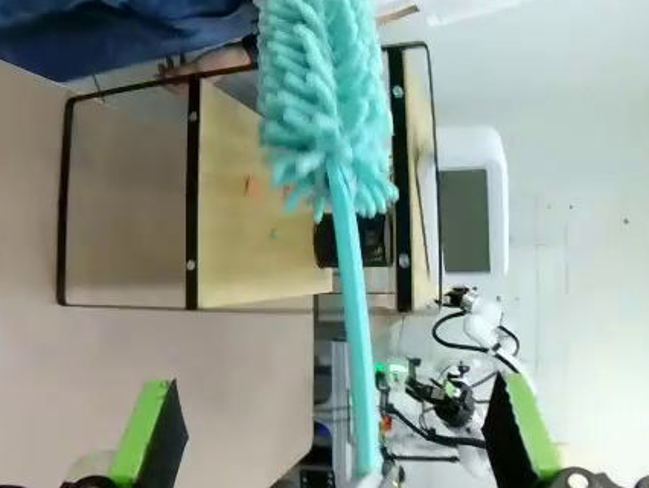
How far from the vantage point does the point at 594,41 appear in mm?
2502

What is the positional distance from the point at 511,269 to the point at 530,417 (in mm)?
3703

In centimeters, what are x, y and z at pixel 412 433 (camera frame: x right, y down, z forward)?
(48.7, 104.4, 290.2)

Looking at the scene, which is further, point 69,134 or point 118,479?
point 69,134

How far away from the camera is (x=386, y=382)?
259.3cm

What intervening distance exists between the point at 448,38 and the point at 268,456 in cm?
238.4

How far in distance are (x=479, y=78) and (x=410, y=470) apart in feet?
9.076

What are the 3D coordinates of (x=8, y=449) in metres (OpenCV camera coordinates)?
(-0.282, 0.187, 0.417)

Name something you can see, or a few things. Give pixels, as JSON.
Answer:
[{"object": "duster", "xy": [317, 69]}]

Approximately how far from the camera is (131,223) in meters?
0.621

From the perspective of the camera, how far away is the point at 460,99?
3.652 m

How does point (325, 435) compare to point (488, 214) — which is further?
point (325, 435)

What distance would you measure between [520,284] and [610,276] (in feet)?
2.055

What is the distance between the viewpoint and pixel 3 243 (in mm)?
429

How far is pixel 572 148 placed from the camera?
11.294 ft

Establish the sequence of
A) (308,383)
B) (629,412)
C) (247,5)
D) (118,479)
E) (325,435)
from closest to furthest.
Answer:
(118,479), (247,5), (308,383), (325,435), (629,412)

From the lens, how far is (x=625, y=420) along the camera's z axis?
324.6cm

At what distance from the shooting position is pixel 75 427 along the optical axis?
507 millimetres
